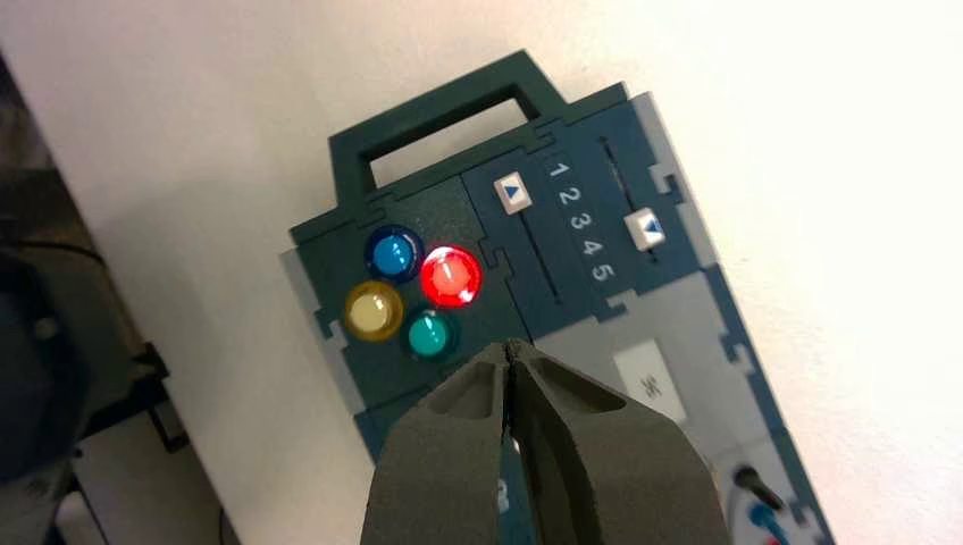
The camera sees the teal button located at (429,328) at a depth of 25.9 cm.
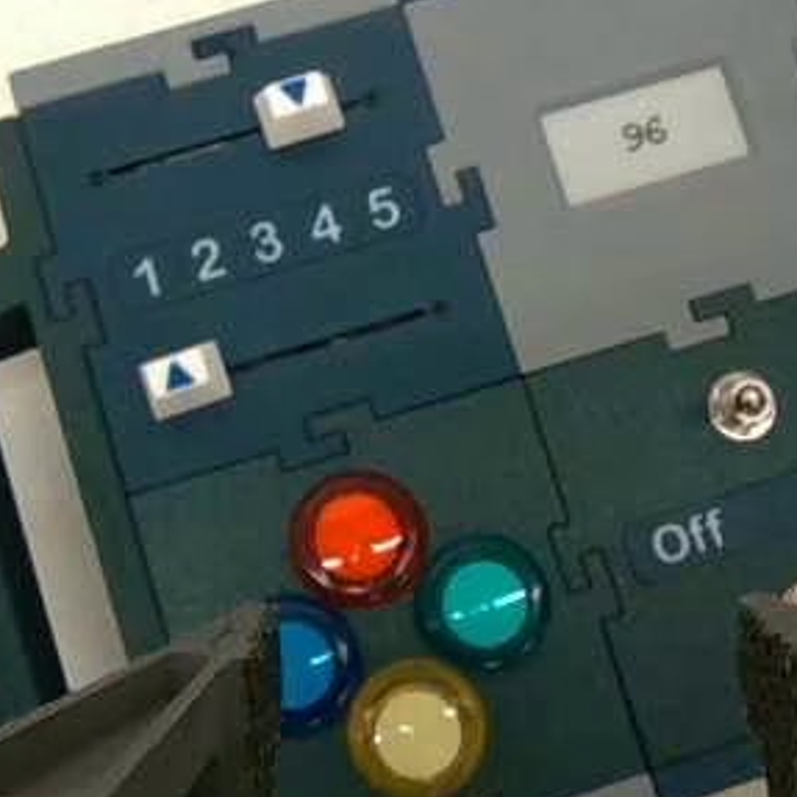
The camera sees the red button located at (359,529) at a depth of 28.2 cm.
